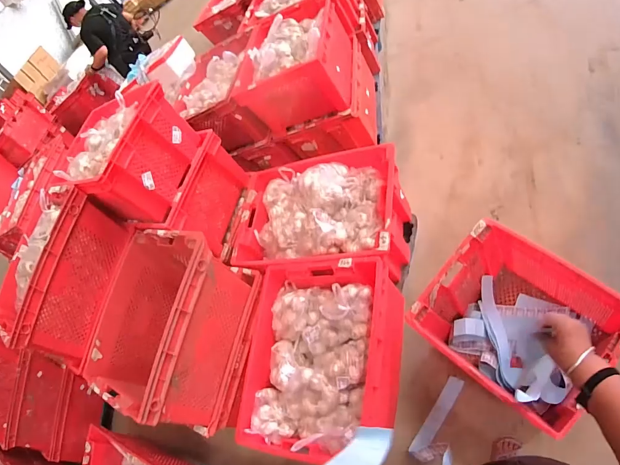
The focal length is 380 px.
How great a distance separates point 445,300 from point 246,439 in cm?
76.9

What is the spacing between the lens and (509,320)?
118.1 cm

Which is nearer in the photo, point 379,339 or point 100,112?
point 379,339

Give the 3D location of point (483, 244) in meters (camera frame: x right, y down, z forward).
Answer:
(0.556, 0.047, 1.127)

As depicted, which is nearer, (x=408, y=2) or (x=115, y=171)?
(x=115, y=171)

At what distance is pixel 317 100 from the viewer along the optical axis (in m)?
1.47

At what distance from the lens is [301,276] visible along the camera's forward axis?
1.24 meters

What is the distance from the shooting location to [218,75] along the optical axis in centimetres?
177.3

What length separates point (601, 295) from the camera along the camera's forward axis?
2.658ft

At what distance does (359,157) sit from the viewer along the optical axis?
4.456 feet

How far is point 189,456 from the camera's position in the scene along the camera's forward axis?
4.727 ft

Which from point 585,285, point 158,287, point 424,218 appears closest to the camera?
point 585,285

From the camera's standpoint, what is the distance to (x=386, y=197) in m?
1.18

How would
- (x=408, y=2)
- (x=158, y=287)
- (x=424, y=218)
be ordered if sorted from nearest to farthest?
(x=158, y=287)
(x=424, y=218)
(x=408, y=2)

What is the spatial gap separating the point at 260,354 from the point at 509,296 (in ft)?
2.95

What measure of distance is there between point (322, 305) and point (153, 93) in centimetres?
88.7

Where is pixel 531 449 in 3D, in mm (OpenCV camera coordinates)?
(695, 728, 916)

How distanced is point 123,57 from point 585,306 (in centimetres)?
275.6

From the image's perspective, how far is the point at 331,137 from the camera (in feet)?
5.16

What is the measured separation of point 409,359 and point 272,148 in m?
1.10

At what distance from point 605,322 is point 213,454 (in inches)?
63.10

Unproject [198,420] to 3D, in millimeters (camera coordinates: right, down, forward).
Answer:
(-351, 597, 1050)

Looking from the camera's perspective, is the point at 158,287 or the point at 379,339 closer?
the point at 379,339
